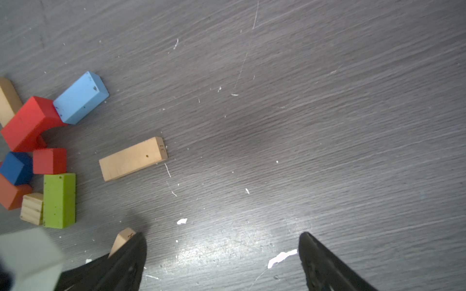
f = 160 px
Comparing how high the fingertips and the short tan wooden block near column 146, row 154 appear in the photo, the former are lower.
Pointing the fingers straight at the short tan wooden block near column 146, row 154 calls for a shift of 8.3 cm to the left and 0.0 cm up.
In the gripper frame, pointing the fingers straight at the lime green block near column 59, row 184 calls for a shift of 20.0 cm to the left and 4.1 cm down.
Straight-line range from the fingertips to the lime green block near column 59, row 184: 22.6 cm.
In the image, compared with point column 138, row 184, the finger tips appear lower.
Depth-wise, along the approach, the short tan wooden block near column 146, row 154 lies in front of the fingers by 9.3 cm.
